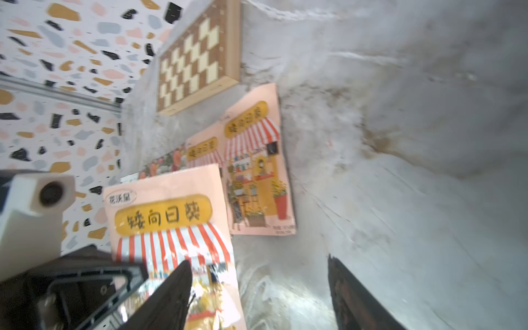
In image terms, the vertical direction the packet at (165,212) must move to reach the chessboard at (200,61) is up.
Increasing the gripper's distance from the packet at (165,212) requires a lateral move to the right.
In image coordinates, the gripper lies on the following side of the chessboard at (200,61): right.
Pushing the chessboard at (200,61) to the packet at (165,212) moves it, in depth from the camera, closer
